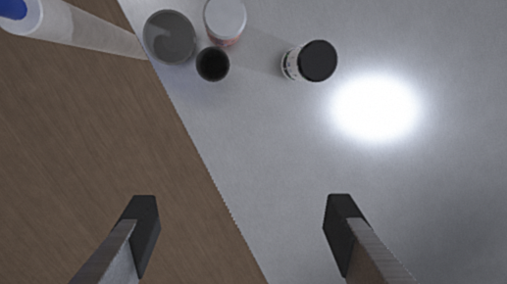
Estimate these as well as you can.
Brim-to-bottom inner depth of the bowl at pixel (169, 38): 34 millimeters
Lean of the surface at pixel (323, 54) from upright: 90 deg
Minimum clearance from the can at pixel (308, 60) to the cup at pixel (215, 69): 107 millimeters
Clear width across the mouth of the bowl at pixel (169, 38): 86 millimeters
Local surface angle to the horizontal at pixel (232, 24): 0 deg
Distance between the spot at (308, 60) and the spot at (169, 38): 268 millimeters
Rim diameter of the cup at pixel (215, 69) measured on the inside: 52 millimeters
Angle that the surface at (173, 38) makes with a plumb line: 90 deg
